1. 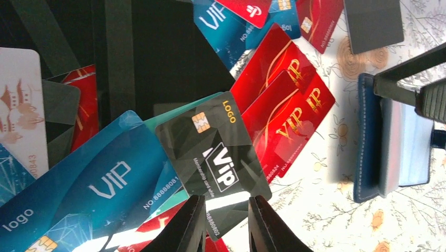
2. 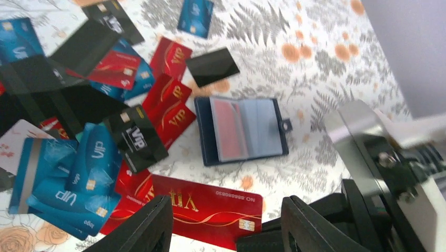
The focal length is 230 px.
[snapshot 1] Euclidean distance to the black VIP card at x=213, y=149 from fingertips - 0.054 meters
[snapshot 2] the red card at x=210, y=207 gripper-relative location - left: 0.012 meters, down: 0.051 meters, forward: 0.051 meters
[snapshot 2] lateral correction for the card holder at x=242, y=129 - right
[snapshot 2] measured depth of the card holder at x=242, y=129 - 0.358 meters
